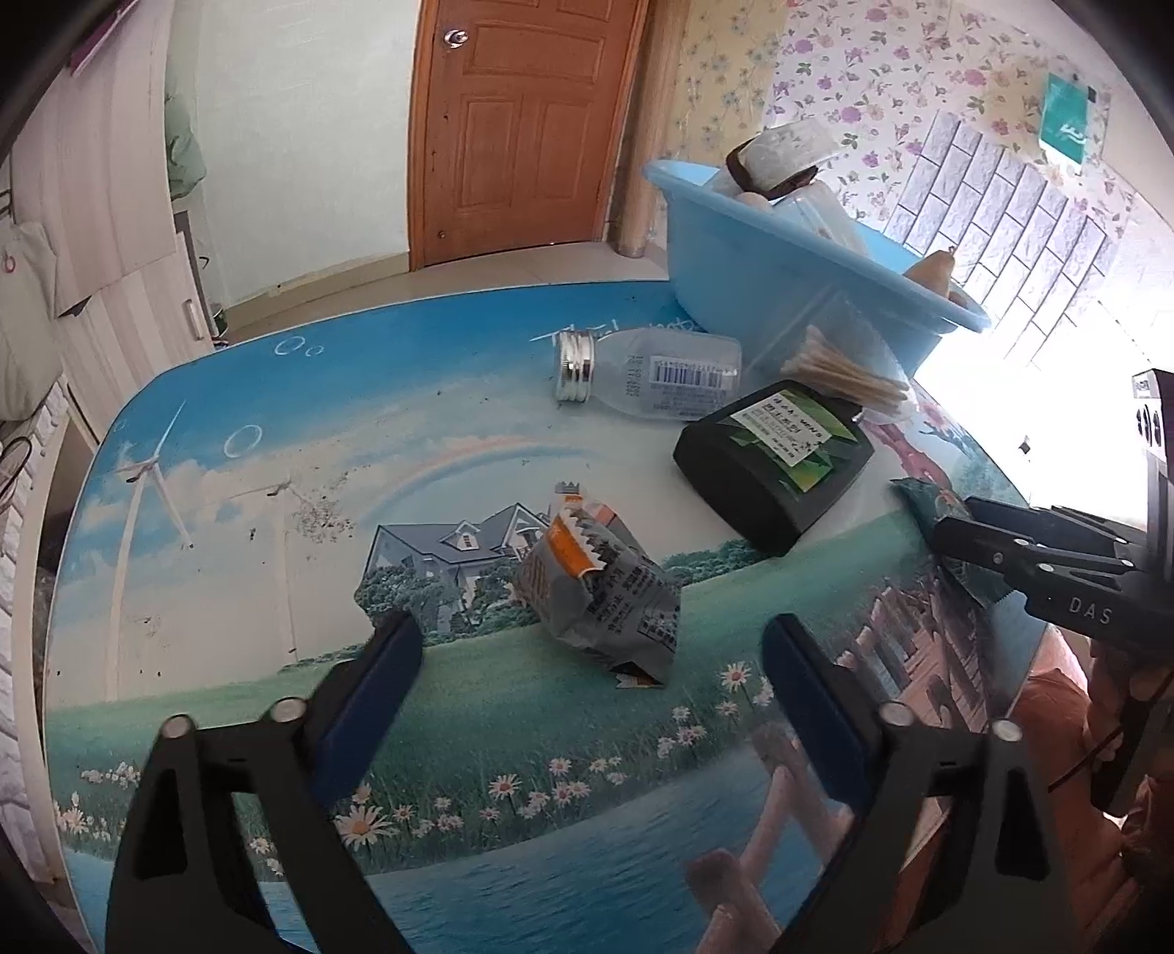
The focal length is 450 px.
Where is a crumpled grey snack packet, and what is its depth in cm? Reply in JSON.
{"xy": [598, 588], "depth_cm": 10.7}
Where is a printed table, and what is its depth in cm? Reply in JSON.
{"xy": [241, 469], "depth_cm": 14.9}
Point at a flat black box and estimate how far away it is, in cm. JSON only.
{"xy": [773, 461], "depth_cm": 15.6}
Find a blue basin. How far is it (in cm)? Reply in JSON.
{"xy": [764, 249], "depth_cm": 17.7}
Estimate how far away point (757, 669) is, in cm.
12.8
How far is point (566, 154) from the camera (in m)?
1.395
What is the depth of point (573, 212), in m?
1.634
